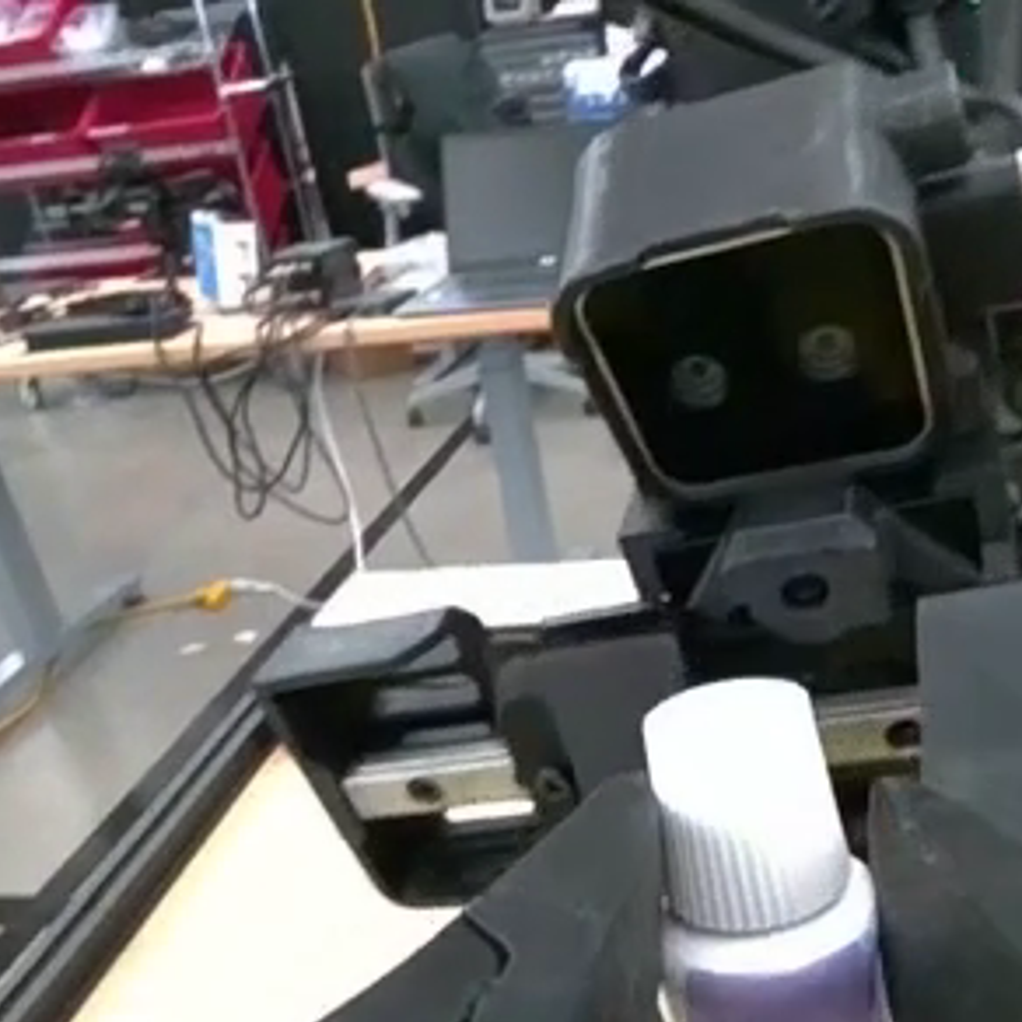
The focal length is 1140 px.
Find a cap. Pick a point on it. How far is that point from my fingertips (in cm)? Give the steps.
Where the fingertips would meet: pixel (773, 838), depth ≈ 11.0 cm
Cap: pixel (733, 736), depth ≈ 9.8 cm
Ahead = object depth − fingertip depth = 9.8 − 11.0 = -1.2 cm
Right of the fingertips ≈ -0.4 cm
Down from the fingertips ≈ -1.1 cm
Total distance = √(ahead² + right² + down²) = √((-1.2)² + (-0.4)² + (-1.1)²) = 1.7 cm
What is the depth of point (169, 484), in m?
3.676
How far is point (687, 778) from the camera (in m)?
0.096
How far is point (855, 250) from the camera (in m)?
0.142
